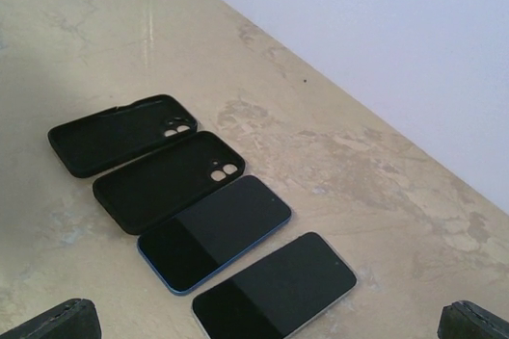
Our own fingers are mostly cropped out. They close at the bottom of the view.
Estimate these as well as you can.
Prompt: Current distance from fingertips to the black phone case at (91, 144)? Roughly is fine. Answer in a sentence.
Response: It's 37 cm.

